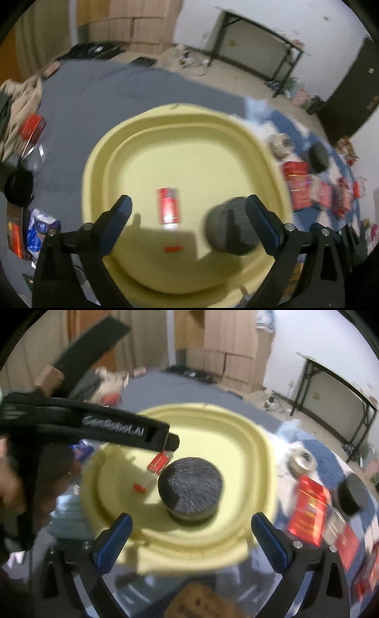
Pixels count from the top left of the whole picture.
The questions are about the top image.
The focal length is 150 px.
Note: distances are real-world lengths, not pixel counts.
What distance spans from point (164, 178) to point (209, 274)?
0.139 meters

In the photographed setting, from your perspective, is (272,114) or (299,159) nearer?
(299,159)

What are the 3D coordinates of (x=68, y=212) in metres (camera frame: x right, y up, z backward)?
(-0.157, -0.076, -0.134)

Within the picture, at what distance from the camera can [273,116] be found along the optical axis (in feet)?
0.965

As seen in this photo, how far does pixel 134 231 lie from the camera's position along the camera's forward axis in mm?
147

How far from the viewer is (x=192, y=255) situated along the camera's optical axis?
0.147 meters

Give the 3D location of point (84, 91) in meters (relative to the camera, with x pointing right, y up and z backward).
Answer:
(-0.218, 0.133, -0.229)

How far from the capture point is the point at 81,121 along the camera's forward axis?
19.8 cm

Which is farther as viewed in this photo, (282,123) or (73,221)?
(282,123)

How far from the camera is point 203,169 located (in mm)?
206

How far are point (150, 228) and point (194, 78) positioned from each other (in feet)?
4.270

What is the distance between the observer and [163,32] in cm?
113.1

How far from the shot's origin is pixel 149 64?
1118mm

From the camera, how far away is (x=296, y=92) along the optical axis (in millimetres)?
1411

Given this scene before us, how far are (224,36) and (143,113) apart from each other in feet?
6.130

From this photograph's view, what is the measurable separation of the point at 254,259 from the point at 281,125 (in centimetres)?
28.4

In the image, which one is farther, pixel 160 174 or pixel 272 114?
pixel 272 114

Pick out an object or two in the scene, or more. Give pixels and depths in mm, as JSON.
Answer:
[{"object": "pale yellow plastic basin", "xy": [102, 152], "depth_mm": 156}]
